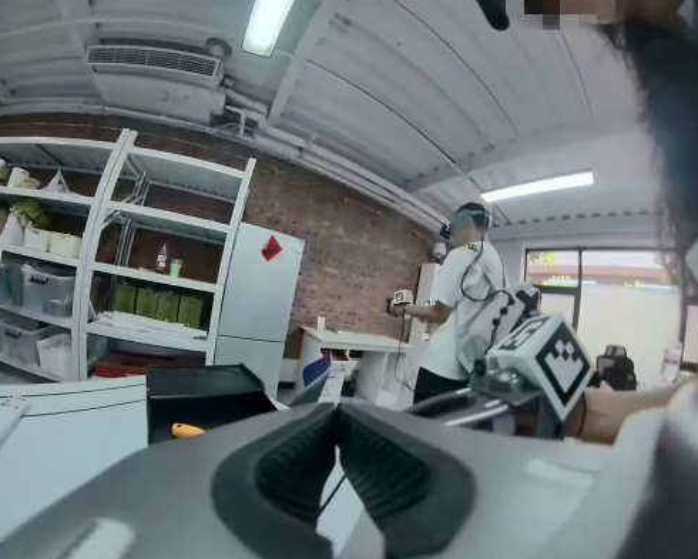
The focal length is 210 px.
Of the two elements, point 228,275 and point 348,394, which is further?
point 348,394

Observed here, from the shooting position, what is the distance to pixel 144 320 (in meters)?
1.19

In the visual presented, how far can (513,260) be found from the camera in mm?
3321

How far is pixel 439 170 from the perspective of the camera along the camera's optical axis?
8.138 feet

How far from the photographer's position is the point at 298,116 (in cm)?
195.4

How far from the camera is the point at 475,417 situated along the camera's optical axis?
5.01 inches

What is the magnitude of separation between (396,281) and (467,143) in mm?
1963

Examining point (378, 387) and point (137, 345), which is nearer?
point (137, 345)

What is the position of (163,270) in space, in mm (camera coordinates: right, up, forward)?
(-1323, 90, 1226)

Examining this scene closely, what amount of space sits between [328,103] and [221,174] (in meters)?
1.25

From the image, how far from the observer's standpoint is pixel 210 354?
1.28m

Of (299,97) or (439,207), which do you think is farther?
(439,207)

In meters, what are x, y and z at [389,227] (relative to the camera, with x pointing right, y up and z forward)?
(0.584, 0.748, 3.052)

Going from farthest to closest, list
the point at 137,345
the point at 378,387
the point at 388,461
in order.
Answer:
the point at 378,387 > the point at 137,345 > the point at 388,461

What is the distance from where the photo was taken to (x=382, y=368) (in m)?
2.28

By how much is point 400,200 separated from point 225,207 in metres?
2.06

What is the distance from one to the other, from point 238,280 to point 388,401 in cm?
222.4

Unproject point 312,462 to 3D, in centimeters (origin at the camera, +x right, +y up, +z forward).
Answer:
(-1.4, -7.5, 7.0)

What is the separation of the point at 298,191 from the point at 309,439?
255.8 cm

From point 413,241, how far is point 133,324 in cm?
348.1

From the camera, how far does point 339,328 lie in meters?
2.63

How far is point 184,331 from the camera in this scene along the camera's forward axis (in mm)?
1299

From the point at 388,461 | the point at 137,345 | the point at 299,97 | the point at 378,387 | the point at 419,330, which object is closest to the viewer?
the point at 388,461
